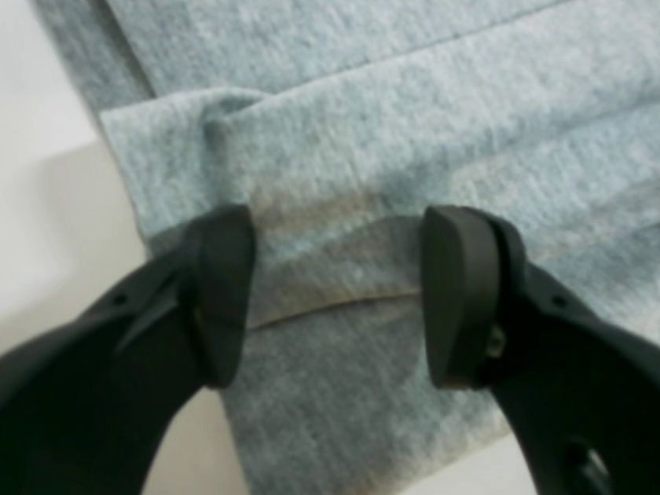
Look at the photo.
**Question:** i need the depth for the spot at column 464, row 310
**Answer:** The camera is separated from the spot at column 464, row 310 by 3.0 inches.

**Question:** Estimate depth: the spot at column 413, row 430.
**Answer:** The distance between the camera and the spot at column 413, row 430 comes out to 4.8 inches.

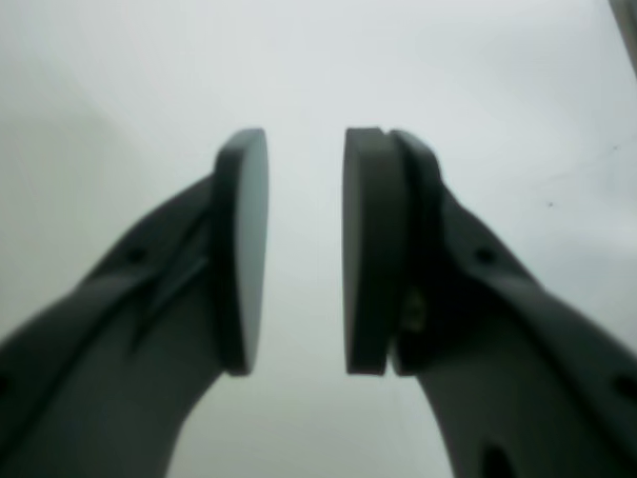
**Question:** i need the depth for the spot at column 287, row 426
**Answer:** The camera is separated from the spot at column 287, row 426 by 7.4 inches.

**Question:** Estimate depth: the spot at column 176, row 105.
**Answer:** The distance between the camera and the spot at column 176, row 105 comes out to 7.6 inches.

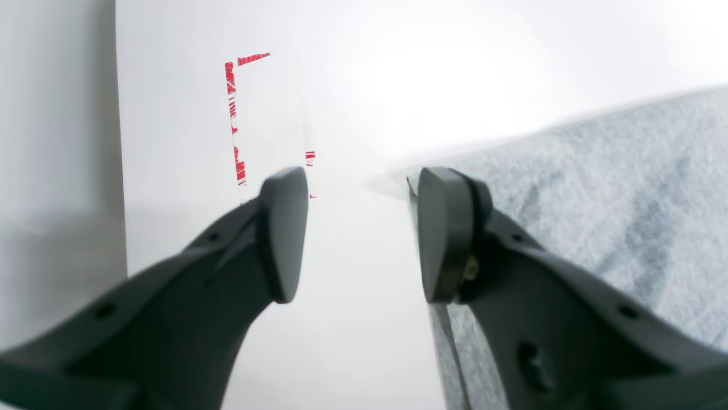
**Question:** i need the depth for the spot at column 2, row 243
**Answer:** The camera is separated from the spot at column 2, row 243 by 12.9 inches.

**Question:** Estimate depth: the spot at column 173, row 99.
**Answer:** The distance between the camera and the spot at column 173, row 99 comes out to 13.6 inches.

